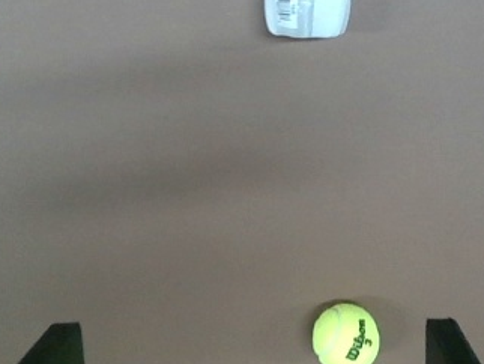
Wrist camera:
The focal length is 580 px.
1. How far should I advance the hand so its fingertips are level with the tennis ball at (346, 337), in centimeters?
39.3
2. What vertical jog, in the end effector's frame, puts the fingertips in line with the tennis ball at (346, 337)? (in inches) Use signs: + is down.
8.2
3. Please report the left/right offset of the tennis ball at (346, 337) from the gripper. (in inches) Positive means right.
2.6
